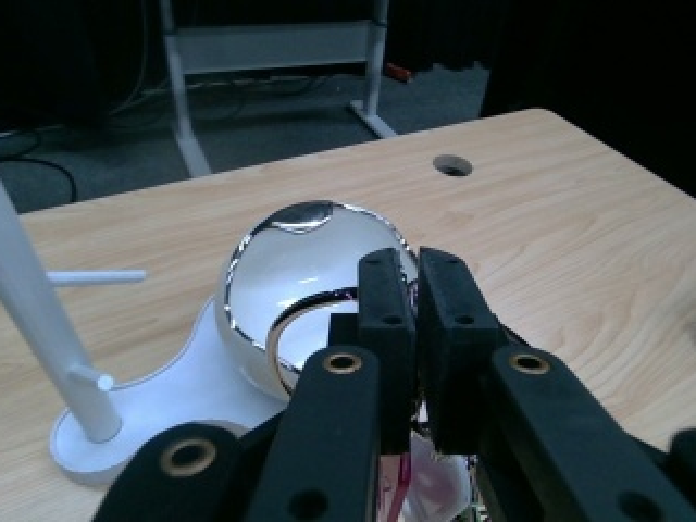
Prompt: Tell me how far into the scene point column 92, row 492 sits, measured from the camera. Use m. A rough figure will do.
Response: 0.28 m

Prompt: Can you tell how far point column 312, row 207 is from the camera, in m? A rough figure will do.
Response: 0.30 m

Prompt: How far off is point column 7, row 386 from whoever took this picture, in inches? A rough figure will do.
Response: 13 in

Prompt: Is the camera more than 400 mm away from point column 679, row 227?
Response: yes

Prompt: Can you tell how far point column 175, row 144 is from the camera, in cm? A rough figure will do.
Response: 175 cm

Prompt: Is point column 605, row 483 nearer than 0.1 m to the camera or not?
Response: yes

